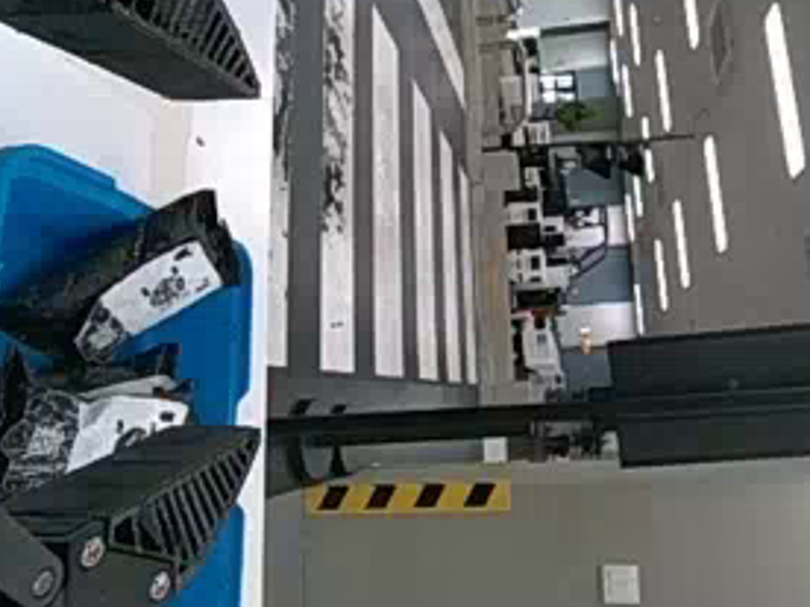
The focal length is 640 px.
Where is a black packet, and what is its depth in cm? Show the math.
Position in the image: (57, 315)
Endpoints: (97, 250), (142, 329)
Size in the image = √((142 − 97)² + (329 − 250)²) = 91 px
Real size ≈ 5.9 cm
Distance = focal length × real size ÷ size in the image = 640 × 5.9 ÷ 91 = 41.5 cm
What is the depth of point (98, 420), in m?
0.35
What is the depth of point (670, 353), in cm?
172.5
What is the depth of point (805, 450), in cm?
166.5
